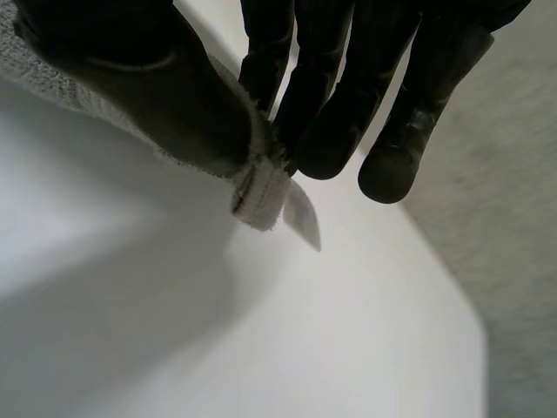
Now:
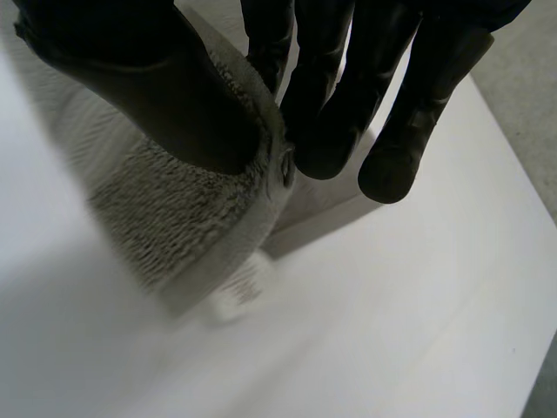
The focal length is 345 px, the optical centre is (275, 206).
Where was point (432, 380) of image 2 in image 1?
out of view
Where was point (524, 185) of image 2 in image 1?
[427, 246]
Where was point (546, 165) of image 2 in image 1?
[441, 226]
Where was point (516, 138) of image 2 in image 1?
[412, 203]
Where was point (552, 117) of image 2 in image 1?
[438, 182]
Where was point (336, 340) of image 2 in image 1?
out of view
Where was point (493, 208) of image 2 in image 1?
[407, 277]
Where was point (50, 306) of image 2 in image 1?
out of view
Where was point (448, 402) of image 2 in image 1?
out of view
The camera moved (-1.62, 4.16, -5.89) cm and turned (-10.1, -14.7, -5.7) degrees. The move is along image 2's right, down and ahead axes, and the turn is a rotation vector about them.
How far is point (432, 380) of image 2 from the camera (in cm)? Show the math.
Match in image 1: out of view, so can't triangulate
Estimated depth ≈ 34.5 cm
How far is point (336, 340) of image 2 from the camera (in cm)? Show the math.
Match in image 1: out of view, so can't triangulate
Estimated depth ≈ 30.5 cm
